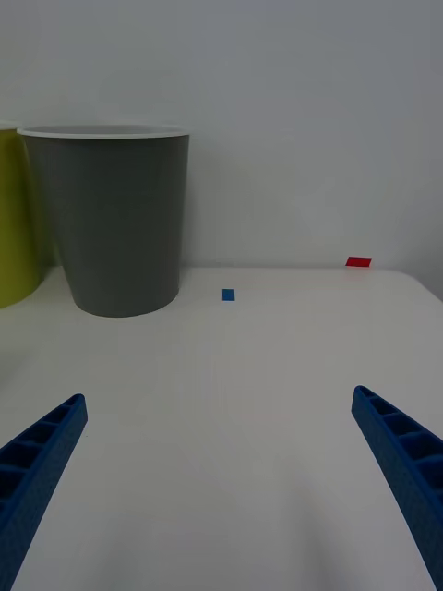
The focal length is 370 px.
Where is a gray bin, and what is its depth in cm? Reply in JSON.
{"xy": [115, 214], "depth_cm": 41.4}
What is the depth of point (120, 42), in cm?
48.7
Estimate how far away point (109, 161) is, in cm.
37.7
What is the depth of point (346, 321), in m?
0.501
